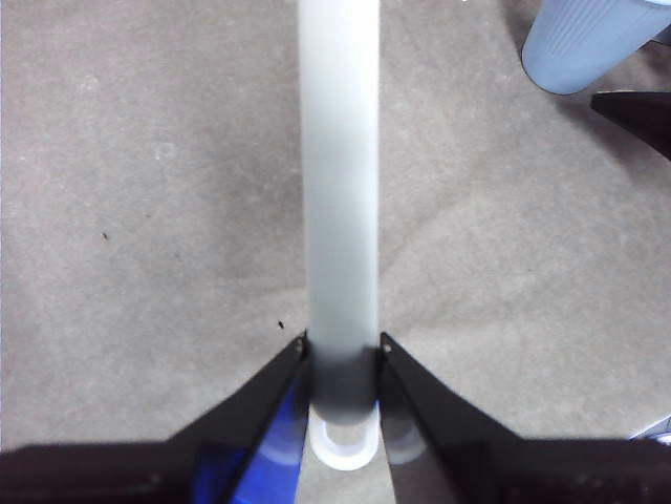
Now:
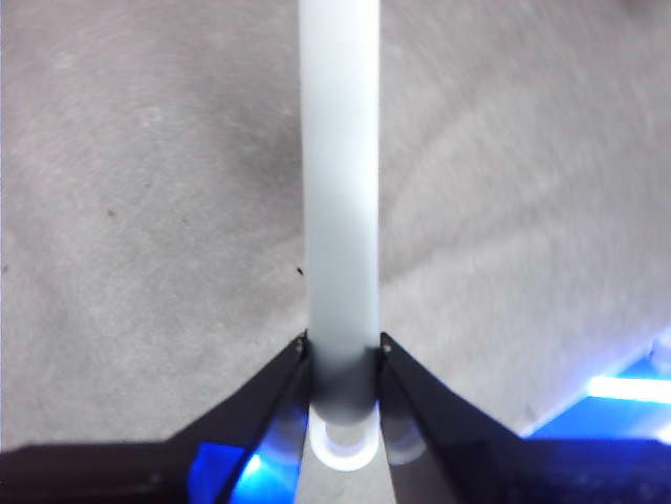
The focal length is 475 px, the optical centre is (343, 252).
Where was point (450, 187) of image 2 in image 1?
[435, 268]
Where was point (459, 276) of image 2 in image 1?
[432, 355]
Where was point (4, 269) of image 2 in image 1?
out of view
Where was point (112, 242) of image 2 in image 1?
[100, 264]
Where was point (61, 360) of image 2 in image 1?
[22, 375]
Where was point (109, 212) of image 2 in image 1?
[104, 235]
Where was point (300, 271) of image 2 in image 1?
[281, 325]
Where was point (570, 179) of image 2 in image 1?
[546, 280]
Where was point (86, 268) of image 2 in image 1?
[68, 286]
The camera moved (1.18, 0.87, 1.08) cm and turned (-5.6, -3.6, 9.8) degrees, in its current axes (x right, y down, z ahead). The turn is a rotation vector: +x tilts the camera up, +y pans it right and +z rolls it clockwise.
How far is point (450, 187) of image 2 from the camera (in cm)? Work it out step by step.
In image 1: (435, 268)
Lens distortion: small
Without the rotation = (435, 268) rotated by (5.6, 3.6, -9.8) degrees = (464, 203)
Shift in y = 203 - 187 = 16 px
Pixels from centre = 203 - 252 = -49 px
Depth = (focal length * move down - pixels from centre * move ahead) / shift = (475 * 0.87 - (-49) * 1.08) / 16 = (413.25 - (-52.92)) / 16 = 466.17 / 16 = 29.1 cm
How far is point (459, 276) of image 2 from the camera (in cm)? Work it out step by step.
In image 1: (432, 355)
Lens distortion: small
Without the rotation = (432, 355) rotated by (5.6, 3.6, -9.8) degrees = (474, 290)
Shift in x = 474 - 459 = 15 px
Pixels from centre = 474 - 343 = 131 px
Depth = (focal length * move right - pixels from centre * move ahead) / shift = (475 * 1.18 - 131 * 1.08) / 15 = (560.5 - 141.48) / 15 = 419.02 / 15 = 27.9 cm
